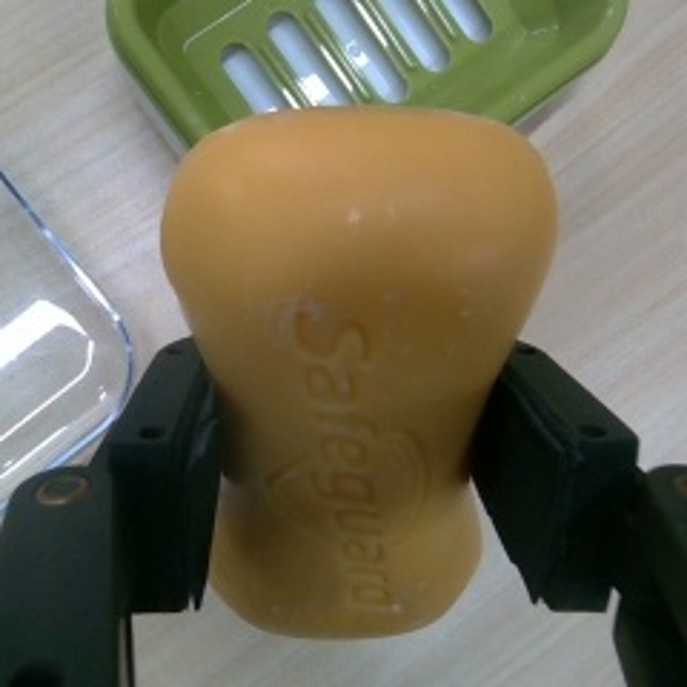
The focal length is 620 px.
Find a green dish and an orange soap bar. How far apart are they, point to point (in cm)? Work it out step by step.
Green dish: pixel (224, 58), depth ≈ 18.6 cm
Orange soap bar: pixel (359, 236), depth ≈ 6.9 cm
Difference in the image plane ≈ 7.9 cm
Depth difference = 18.6 - 6.9 = 11.7 cm
Distance = sqrt(difference in the image plane^2 + depth difference^2) = sqrt(7.9^2 + 11.7^2) = 14.1 cm
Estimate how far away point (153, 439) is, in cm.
7.4
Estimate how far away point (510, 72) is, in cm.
18.5
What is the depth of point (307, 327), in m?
0.074
